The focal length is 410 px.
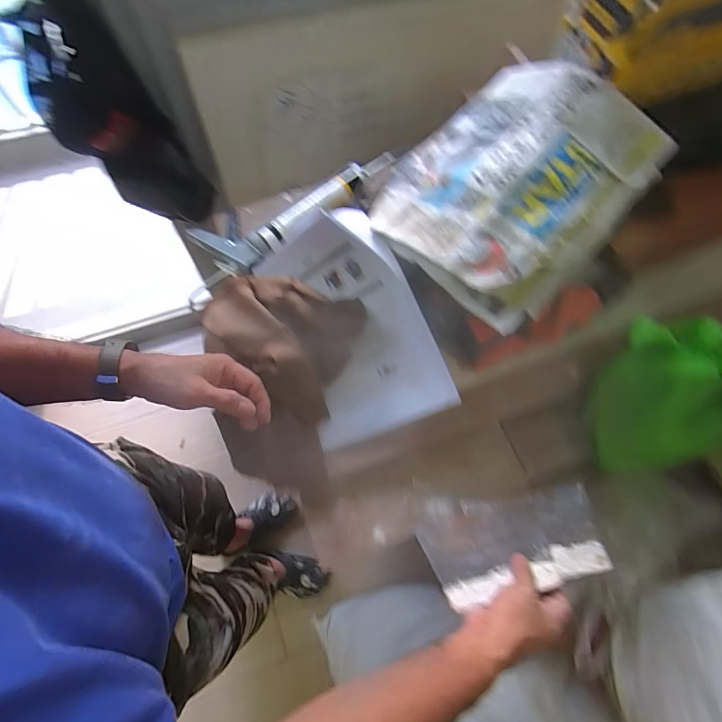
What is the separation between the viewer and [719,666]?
1.468 ft

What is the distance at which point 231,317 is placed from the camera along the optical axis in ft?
1.83

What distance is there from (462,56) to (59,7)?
0.71 meters

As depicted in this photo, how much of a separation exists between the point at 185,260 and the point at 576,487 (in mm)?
1997

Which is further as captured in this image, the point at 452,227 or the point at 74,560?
the point at 452,227

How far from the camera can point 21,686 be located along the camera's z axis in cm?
17.8

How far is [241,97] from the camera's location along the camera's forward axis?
0.78 metres

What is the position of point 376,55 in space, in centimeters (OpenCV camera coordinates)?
(3.2, -60.9, 81.8)

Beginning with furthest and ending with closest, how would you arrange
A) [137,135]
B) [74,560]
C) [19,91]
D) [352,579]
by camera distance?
[19,91] > [352,579] > [137,135] > [74,560]

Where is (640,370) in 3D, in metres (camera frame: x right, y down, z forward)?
(0.326, 0.011, 0.480)

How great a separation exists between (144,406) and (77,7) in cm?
100.4

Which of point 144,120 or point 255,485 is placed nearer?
point 144,120

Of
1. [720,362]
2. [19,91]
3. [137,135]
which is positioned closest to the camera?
[720,362]

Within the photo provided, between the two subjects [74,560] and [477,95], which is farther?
[477,95]

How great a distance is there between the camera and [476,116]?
1.822ft

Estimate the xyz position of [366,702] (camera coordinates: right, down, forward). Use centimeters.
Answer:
(0.4, 25.5, 30.7)

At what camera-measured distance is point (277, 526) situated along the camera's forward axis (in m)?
1.19

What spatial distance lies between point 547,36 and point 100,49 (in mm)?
820

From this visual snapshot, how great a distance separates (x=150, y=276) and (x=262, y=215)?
1.55 m

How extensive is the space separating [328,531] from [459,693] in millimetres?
248

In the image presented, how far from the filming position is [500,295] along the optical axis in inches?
18.51

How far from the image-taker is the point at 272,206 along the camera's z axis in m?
0.74

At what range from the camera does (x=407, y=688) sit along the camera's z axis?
12.59 inches
